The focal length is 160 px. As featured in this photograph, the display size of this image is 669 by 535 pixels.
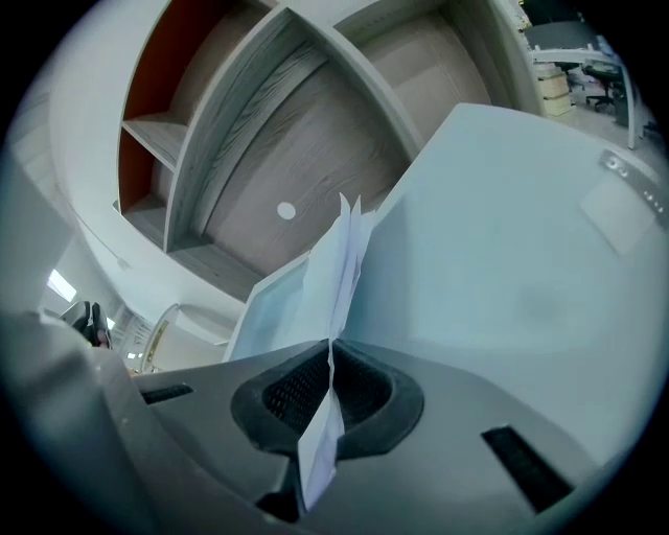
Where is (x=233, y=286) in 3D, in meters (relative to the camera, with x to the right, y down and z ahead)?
(-0.350, 0.080, 0.487)

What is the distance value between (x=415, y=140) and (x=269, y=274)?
23.00 inches

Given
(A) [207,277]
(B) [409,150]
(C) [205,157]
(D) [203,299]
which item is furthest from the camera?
(D) [203,299]

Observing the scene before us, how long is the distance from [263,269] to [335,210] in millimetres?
353

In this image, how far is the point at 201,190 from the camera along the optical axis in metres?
0.323

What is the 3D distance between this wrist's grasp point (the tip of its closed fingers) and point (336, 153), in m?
0.334

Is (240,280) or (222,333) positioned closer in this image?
(240,280)

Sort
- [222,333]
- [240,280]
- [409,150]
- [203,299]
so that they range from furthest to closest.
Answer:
[222,333], [203,299], [240,280], [409,150]

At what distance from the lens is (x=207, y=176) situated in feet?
0.977

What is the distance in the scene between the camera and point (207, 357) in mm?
806

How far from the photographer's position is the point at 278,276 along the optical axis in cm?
30.7

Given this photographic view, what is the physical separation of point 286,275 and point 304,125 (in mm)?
297

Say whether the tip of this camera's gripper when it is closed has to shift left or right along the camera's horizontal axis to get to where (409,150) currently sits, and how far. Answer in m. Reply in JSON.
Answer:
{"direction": "right", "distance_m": 0.131}

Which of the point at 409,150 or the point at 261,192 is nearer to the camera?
the point at 409,150

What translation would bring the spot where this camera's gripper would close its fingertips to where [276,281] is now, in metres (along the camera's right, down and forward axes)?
(-0.112, -0.017, 0.202)

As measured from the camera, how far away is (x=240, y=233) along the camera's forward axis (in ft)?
1.467

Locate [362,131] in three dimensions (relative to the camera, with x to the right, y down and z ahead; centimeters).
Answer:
(5.2, -25.7, 25.1)

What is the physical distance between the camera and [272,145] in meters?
0.275

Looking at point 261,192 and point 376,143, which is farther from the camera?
point 261,192

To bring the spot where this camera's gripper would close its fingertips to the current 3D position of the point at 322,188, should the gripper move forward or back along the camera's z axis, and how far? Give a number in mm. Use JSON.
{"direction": "forward", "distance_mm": 238}

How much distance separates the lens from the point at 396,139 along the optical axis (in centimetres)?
22.8

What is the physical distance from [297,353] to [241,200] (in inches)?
16.71

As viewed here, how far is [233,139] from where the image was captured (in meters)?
0.248

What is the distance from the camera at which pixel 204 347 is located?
2.708 feet

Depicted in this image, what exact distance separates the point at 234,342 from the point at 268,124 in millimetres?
453

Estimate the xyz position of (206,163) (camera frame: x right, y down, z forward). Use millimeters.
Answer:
(-290, -225, 260)

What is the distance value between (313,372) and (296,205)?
0.373 m
